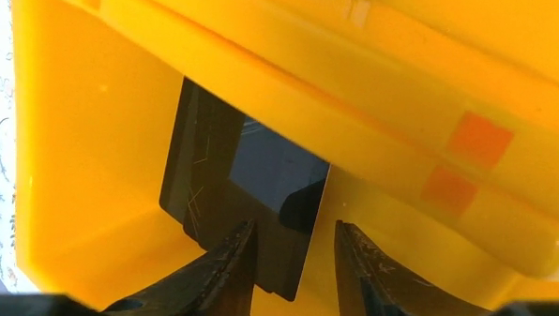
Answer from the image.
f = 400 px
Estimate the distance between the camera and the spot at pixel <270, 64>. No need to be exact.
The range from the camera to the spot at pixel <270, 64> is 0.08 m.
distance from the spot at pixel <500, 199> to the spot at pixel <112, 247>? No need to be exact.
Straight-line distance, the spot at pixel <500, 199> to the spot at pixel <112, 247>: 0.17 m.
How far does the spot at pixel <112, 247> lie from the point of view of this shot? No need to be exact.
The camera depth at the spot at pixel <112, 247> is 0.19 m.
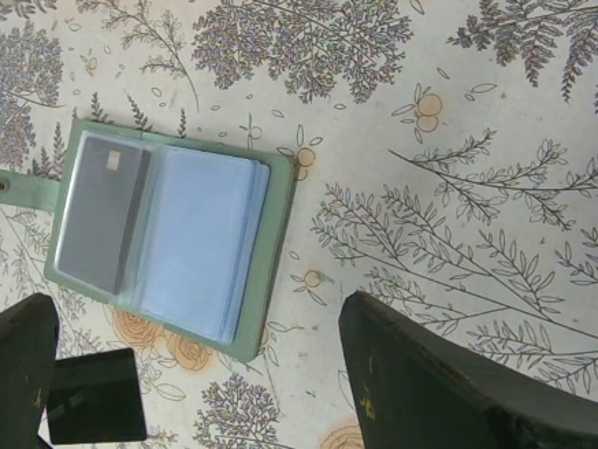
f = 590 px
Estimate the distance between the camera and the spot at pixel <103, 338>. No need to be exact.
The range from the camera to the spot at pixel <103, 338> is 0.35 m.
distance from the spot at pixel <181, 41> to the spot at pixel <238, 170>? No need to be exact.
Straight-line distance, the spot at pixel <181, 41> to the spot at pixel <238, 170>: 0.09 m.
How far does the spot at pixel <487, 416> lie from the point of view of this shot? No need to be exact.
The camera depth at the spot at pixel <487, 416> is 0.08 m.
